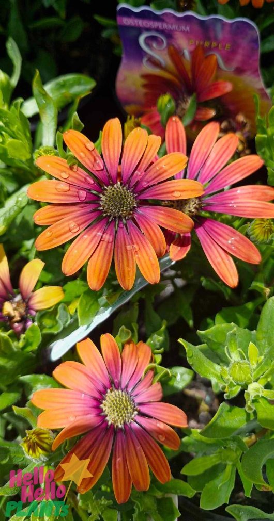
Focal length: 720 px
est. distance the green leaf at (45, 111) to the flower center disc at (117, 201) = 7.7 cm.
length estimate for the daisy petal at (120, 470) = 2.6 cm.
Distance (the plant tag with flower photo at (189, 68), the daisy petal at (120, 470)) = 18.8 cm.
